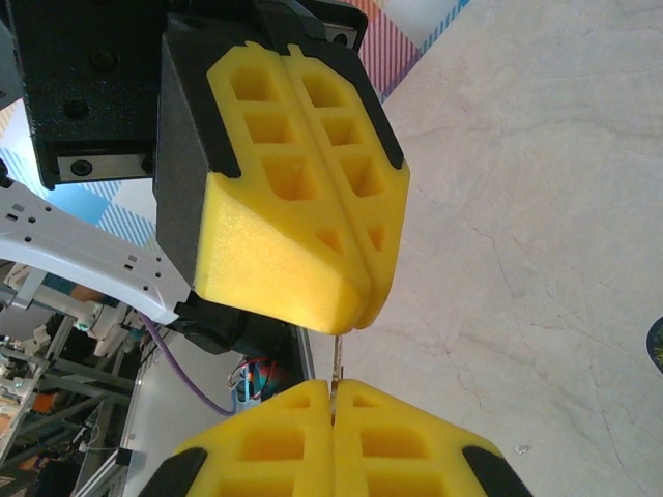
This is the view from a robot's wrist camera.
Give me the range from the camera to point (x=326, y=268).
approx. 0.076 m
Point (x=462, y=329) is how far from point (x=581, y=200)?
approx. 0.131 m
Find the depth of point (x=147, y=186).
approx. 0.714 m
